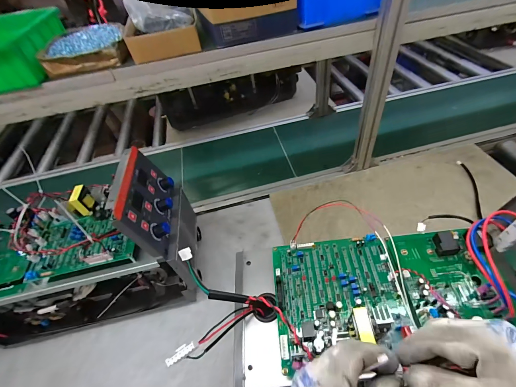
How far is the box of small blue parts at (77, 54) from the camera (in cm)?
54.9
